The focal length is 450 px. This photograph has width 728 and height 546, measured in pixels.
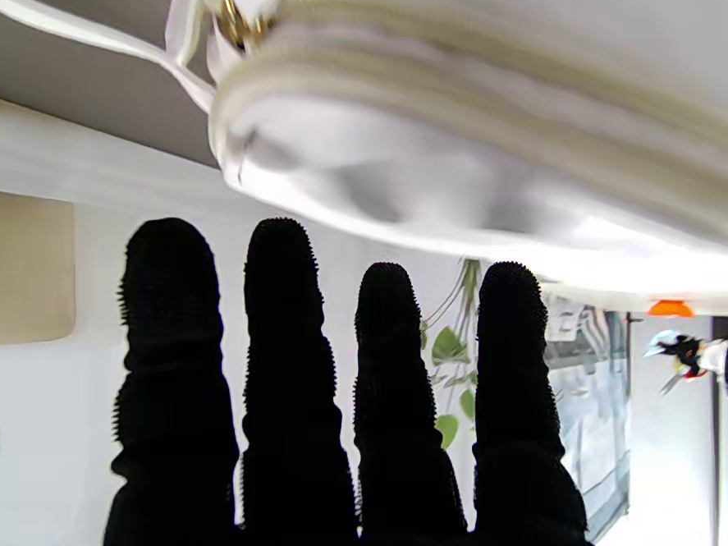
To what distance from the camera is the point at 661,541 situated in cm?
241.8

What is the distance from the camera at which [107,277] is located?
402 mm

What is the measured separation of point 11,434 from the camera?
0.342m

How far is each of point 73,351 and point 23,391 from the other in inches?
1.73

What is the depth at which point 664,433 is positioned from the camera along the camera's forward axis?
2.443 meters

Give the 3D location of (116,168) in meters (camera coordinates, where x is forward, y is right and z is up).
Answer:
(0.413, -0.226, 0.096)

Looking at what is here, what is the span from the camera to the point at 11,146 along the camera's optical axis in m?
0.353

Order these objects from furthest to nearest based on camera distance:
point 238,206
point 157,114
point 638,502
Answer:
1. point 638,502
2. point 238,206
3. point 157,114

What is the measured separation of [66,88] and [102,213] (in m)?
0.116

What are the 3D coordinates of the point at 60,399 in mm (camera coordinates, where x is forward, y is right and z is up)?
(368, -249, -103)

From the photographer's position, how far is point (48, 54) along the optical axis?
0.275 metres

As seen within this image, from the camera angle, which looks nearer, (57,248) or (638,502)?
(57,248)

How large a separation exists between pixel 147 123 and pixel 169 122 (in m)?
0.023

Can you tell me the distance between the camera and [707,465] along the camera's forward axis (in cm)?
230.2

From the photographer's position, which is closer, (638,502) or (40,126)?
(40,126)

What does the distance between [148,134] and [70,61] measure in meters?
0.113

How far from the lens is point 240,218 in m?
0.514

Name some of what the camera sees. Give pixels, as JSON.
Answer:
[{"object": "pouch", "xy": [532, 130]}]
